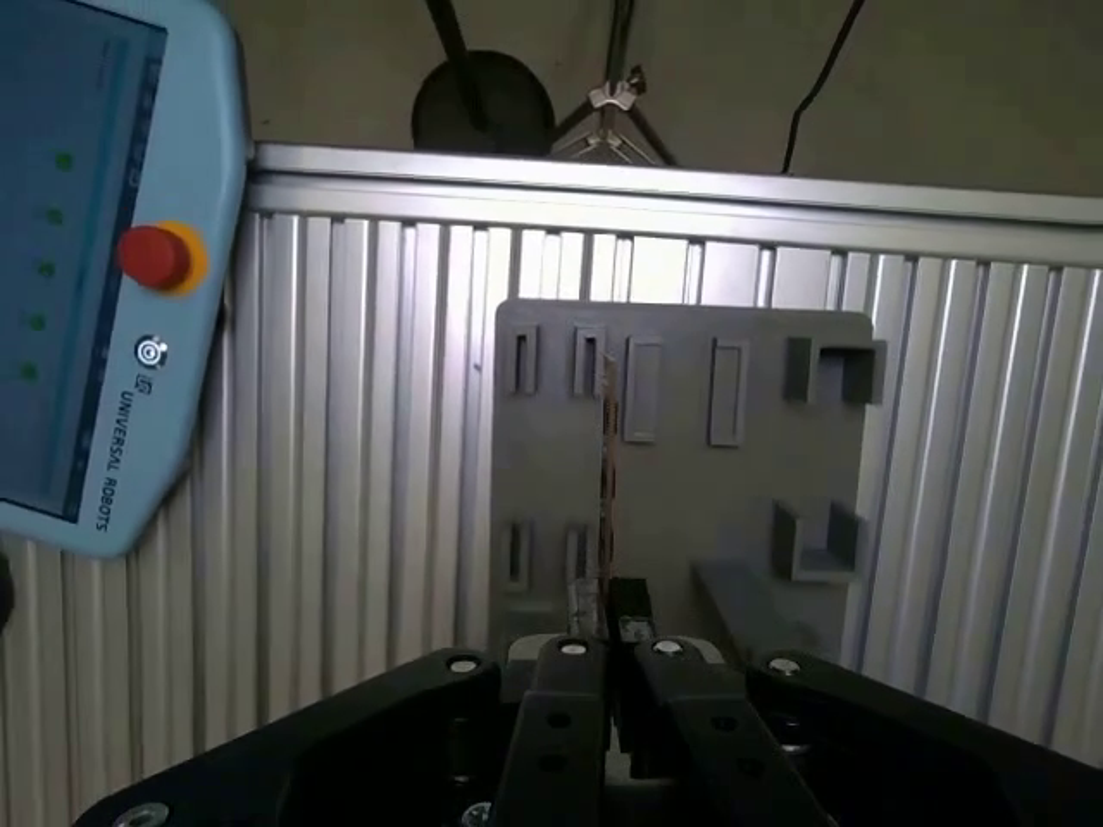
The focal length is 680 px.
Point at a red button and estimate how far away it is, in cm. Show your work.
Location: (155, 257)
Edge pixels: (141, 282), (166, 231)
Apparent span = sqrt((166 - 141)^2 + (282 - 231)^2) = 57 px
True span ≈ 2.7 cm
Distance = focal length * true span / apparent span = 680 * 2.7 / 57 = 32.2 cm
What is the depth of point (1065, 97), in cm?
113.3
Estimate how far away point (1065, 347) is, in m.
0.376
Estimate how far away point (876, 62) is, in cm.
112.8
